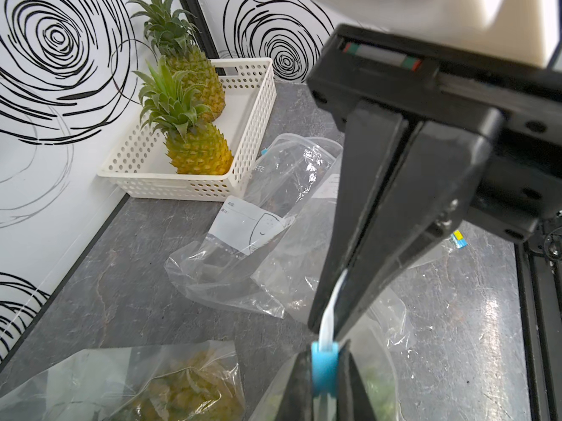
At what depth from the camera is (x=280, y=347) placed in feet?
1.328

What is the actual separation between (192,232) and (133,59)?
0.368 meters

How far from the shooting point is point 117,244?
567 mm

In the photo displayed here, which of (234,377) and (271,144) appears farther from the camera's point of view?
(271,144)

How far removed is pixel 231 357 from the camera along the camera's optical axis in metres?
0.324

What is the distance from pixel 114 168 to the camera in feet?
1.906

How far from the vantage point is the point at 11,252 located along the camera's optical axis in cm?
51.1

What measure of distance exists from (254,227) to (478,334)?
34.4 centimetres

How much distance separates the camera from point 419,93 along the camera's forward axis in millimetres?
87

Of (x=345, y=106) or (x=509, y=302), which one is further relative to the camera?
(x=509, y=302)

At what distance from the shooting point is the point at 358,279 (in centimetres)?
9.4

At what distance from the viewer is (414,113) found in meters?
0.086

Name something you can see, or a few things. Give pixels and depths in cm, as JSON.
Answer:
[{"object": "white zip strip", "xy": [338, 288], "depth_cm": 9.7}]

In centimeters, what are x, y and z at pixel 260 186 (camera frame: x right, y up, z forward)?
(-3.5, 4.3, 56.0)

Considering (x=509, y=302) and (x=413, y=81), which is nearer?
(x=413, y=81)

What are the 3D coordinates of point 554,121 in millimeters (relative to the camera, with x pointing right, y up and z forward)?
(79, 24, 70)

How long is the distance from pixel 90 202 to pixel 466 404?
68.6 centimetres

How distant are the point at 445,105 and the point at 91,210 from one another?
0.667m
